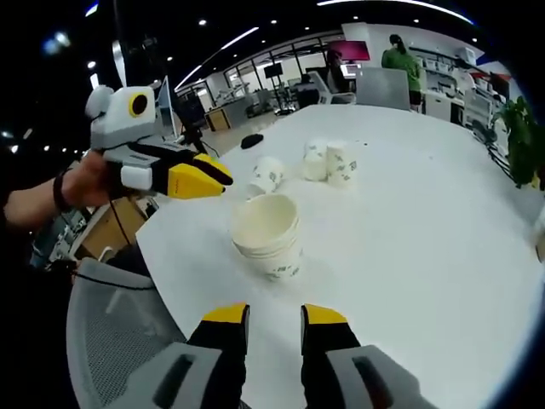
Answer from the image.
For the spot at (398, 278) versus the spot at (424, 230), closer to the camera is the spot at (398, 278).
The distance from the camera to the spot at (390, 119) is 563 mm.
Looking at the spot at (278, 65) and the spot at (219, 221), the camera sits closer to the spot at (219, 221).
The distance between the lens and the spot at (293, 246) is 175 mm.
Relative to the camera, the spot at (217, 149) sits at a depth of 3206 mm.
Taking depth into account, the spot at (390, 119) and the spot at (278, 65) are 3610 mm apart.
